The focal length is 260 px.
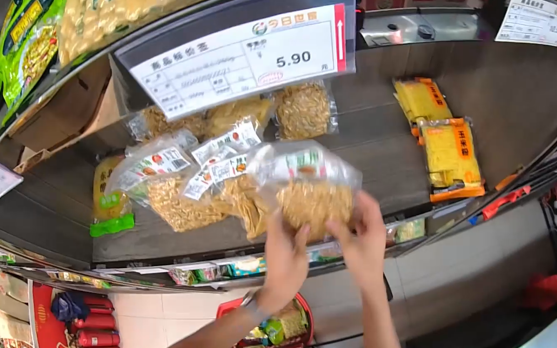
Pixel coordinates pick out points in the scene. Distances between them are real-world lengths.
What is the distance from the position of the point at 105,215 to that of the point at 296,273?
61.5cm

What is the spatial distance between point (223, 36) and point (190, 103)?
0.04 m

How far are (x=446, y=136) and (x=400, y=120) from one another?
0.470ft

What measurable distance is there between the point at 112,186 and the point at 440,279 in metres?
1.69

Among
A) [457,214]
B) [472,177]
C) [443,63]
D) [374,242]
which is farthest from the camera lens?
[457,214]

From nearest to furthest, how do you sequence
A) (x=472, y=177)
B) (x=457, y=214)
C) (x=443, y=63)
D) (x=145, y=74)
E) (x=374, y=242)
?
1. (x=145, y=74)
2. (x=374, y=242)
3. (x=472, y=177)
4. (x=443, y=63)
5. (x=457, y=214)

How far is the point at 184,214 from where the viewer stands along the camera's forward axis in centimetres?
51.9

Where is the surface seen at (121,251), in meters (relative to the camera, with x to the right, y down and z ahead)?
(-0.424, 0.208, 0.573)

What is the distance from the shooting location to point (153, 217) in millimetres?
605

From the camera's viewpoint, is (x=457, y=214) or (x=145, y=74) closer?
(x=145, y=74)

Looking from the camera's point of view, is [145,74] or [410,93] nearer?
[145,74]

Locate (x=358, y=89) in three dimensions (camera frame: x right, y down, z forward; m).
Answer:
(0.203, -0.219, 0.609)

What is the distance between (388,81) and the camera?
606mm

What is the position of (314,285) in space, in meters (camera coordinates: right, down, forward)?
(0.208, 0.674, 1.429)

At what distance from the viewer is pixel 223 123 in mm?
495

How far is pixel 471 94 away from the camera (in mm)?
448

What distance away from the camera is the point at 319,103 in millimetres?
553

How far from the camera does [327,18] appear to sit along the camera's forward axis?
88mm

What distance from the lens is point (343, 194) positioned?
1.244 ft

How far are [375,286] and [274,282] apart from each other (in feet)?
0.51

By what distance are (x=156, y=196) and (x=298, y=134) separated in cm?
34.6

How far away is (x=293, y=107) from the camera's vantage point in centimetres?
55.6

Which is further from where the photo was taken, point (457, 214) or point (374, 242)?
point (457, 214)
